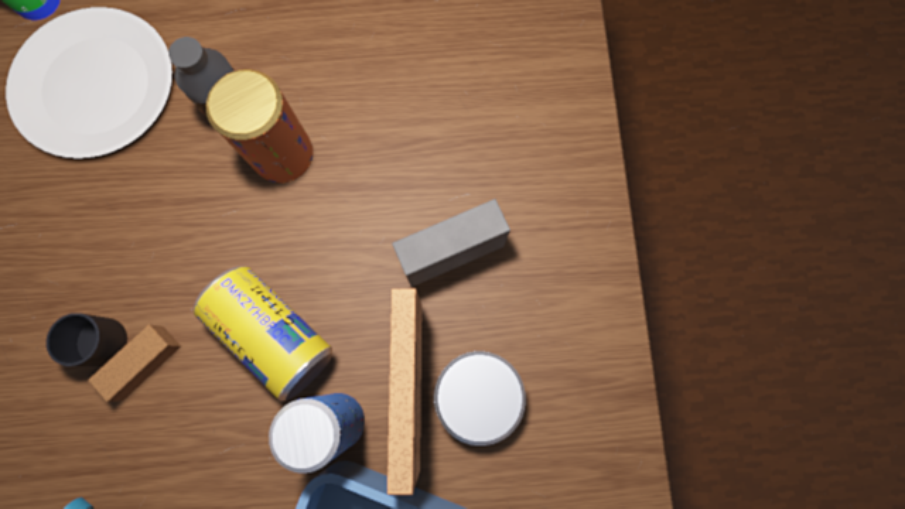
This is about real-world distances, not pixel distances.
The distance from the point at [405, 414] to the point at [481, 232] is 17.4 cm.
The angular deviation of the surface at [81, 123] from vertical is 90°.
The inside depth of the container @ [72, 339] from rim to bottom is 4.1 cm.
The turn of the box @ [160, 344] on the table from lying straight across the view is 46°.
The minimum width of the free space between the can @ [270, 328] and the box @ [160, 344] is 3.8 cm.
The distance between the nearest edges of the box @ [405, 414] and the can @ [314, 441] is 3.4 cm.
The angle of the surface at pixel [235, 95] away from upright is 90°.
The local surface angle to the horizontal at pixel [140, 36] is 21°.
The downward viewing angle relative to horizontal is 78°.
